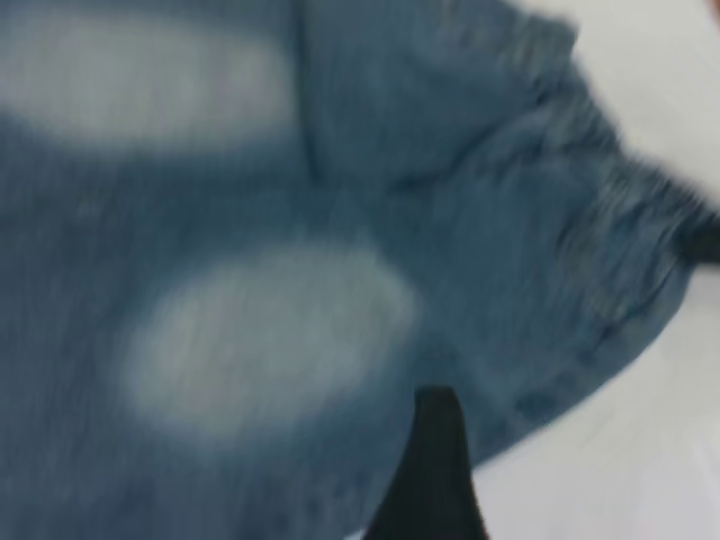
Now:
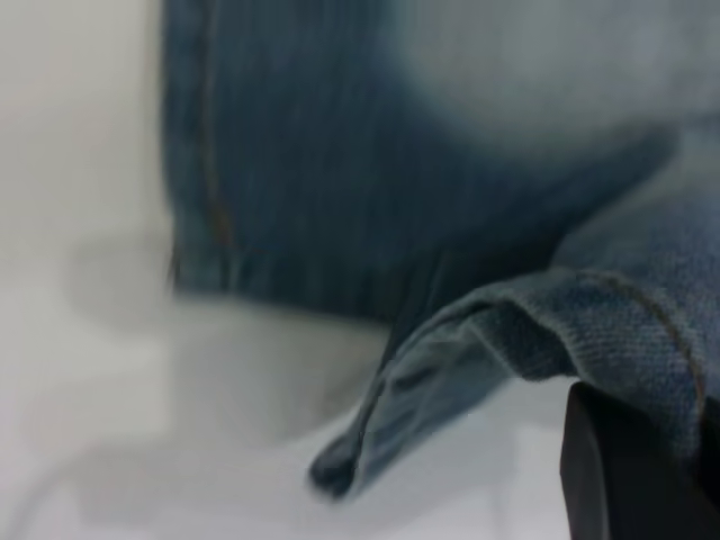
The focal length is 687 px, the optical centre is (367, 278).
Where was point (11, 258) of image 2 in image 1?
out of view
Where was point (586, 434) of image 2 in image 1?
on the gripper
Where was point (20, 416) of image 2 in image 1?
out of view
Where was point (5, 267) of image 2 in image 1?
out of view
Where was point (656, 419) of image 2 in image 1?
on the gripper
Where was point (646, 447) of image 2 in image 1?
on the gripper
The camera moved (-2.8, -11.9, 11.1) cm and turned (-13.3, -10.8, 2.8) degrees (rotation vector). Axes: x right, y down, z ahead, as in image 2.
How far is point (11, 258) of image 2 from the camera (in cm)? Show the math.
Match in image 1: out of view, so can't triangulate
Depth: about 21.2 cm
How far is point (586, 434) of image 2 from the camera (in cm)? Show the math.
Match in image 1: it moves with the camera, so can't triangulate
Depth: about 11.2 cm
